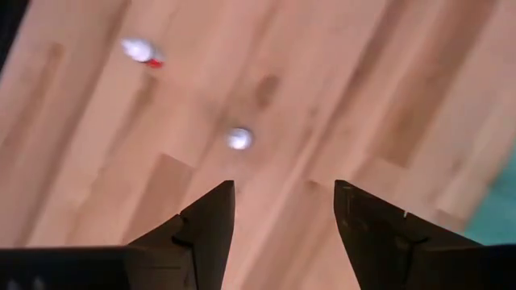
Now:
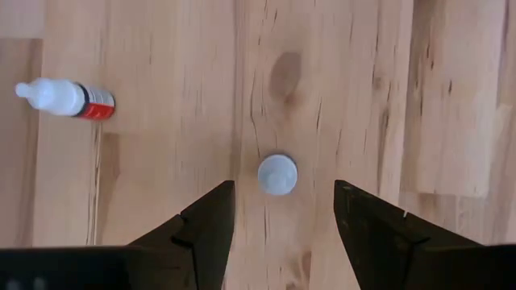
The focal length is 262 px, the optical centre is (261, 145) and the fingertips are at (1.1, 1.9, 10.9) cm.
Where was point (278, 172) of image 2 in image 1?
[240, 137]
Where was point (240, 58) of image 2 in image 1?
[245, 66]
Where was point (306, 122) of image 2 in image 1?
[267, 118]
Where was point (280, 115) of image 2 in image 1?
[253, 109]
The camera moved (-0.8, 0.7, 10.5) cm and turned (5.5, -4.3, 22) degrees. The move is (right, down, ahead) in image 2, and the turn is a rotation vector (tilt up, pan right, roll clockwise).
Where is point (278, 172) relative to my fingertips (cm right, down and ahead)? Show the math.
Same point in image 1: (240, 137)
Lens distortion: small, but the parallax is too slight for a reliable depth
Depth ≈ 10.8 cm
Right of the camera = (x - centre x) × depth / focal length = (278 - 261) × 10.8 / 262 = 0.7 cm
Down from the camera = (y - centre y) × depth / focal length = (172 - 145) × 10.8 / 262 = 1.1 cm
From the fingertips = (right, down, depth) - fingertips = (0.7, 1.1, 10.8) - (1.1, 1.9, 10.9) = (-0.4, -0.8, -0.1) cm
If I closed now, would that point be between the fingertips? yes
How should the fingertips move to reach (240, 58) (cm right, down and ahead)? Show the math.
Same point in image 1: (245, 66)
Lens distortion: small
Without the rotation = (245, 66) rotated by (-5.5, 4.3, -22) degrees = (241, 100)
Parallax in y = 100 - 58 = 42 px
Pixels from centre = 100 - 145 = -45 px
Depth = (focal length × move down - pixels from centre × move ahead) / parallax = (262 × 0.7 - (-45) × 10.5) / 42 = (183.4 - (-472.5)) / 42 = 655.9 / 42 = 15.6 cm
Right of the camera = (x - centre x) × depth / focal length = (240 - 261) × 15.6 / 262 = -1.3 cm
Down from the camera = (y - centre y) × depth / focal length = (58 - 145) × 15.6 / 262 = -5.2 cm
From the fingertips = (right, down, depth) - fingertips = (-1.3, -5.2, 15.6) - (1.1, 1.9, 10.9) = (-2.4, -7.1, 4.7) cm
If I closed now, would that point be between the fingertips? no
